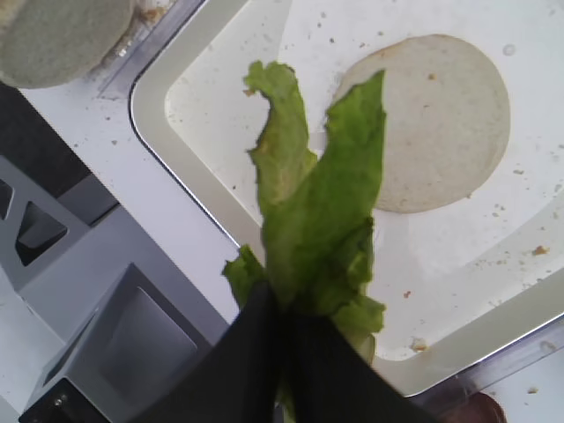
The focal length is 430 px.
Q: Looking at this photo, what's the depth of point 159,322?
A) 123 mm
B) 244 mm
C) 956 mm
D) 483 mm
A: D
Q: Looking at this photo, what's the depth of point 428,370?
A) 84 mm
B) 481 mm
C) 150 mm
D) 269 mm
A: D
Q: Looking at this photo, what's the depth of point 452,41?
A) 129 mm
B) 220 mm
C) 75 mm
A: B
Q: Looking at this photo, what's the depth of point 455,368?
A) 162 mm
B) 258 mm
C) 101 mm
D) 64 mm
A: B
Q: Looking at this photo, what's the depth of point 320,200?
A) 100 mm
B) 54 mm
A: A
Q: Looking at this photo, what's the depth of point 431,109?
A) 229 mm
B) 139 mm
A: A
